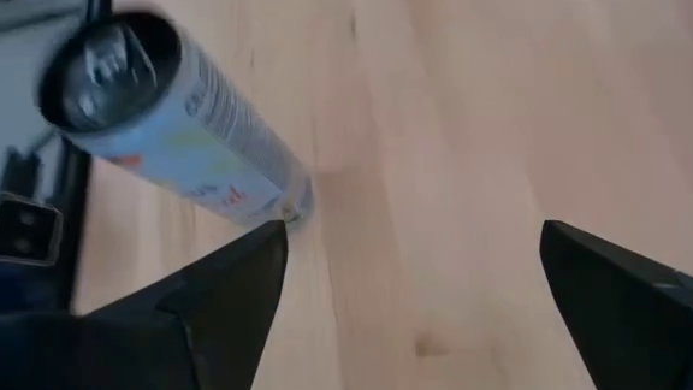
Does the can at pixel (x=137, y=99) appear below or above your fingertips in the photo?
above
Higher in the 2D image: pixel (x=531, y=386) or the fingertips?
the fingertips
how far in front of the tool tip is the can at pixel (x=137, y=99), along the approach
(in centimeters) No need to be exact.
4 centimeters
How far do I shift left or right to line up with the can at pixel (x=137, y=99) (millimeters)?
left by 92 millimeters
